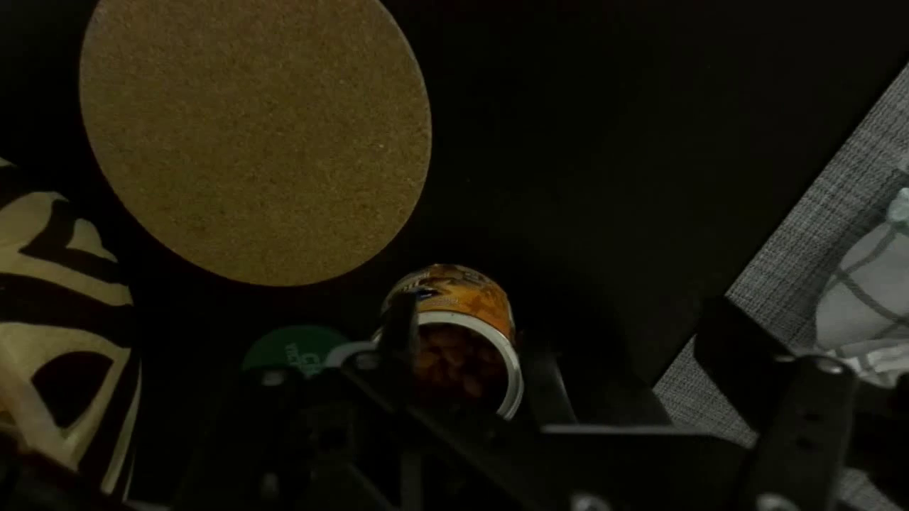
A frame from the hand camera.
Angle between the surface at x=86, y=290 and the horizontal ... 65°
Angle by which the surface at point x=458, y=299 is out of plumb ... 0°
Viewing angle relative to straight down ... 22°
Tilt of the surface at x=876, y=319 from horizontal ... 38°
